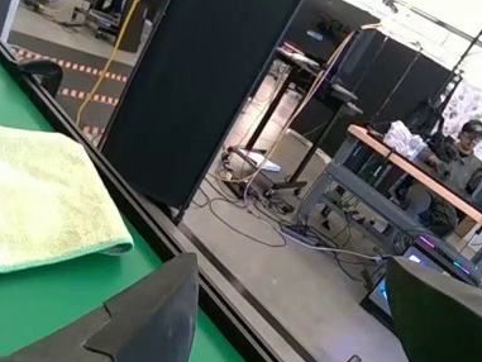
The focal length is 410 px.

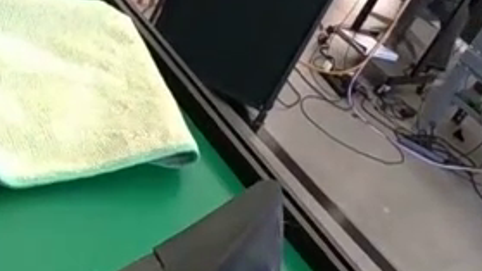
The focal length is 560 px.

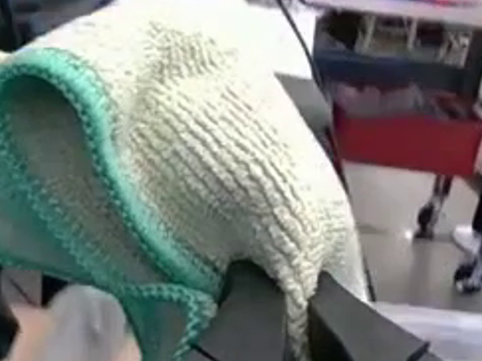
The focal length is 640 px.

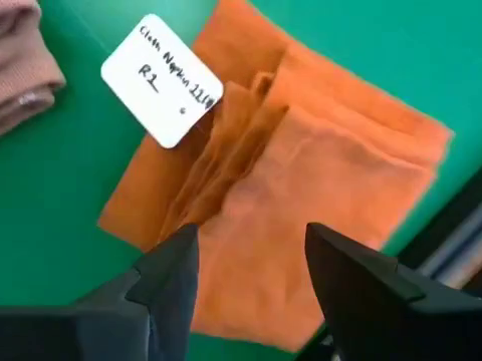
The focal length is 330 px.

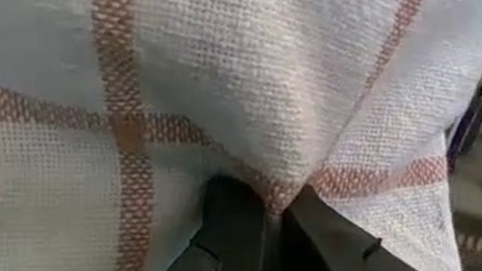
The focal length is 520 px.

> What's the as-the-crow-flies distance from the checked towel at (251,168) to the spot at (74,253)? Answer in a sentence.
Taking depth into account, the checked towel at (251,168) and the spot at (74,253) are 0.04 m apart.
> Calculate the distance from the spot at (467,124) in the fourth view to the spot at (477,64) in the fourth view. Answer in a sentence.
Measured in 3D, the distance from the spot at (467,124) in the fourth view to the spot at (477,64) in the fourth view is 0.03 m.
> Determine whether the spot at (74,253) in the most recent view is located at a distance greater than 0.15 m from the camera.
Nope.
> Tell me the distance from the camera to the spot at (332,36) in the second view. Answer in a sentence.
The camera is separated from the spot at (332,36) in the second view by 3.24 m.
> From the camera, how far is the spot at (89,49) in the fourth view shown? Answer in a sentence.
From where the picture was taken, the spot at (89,49) in the fourth view shown is about 0.14 m away.
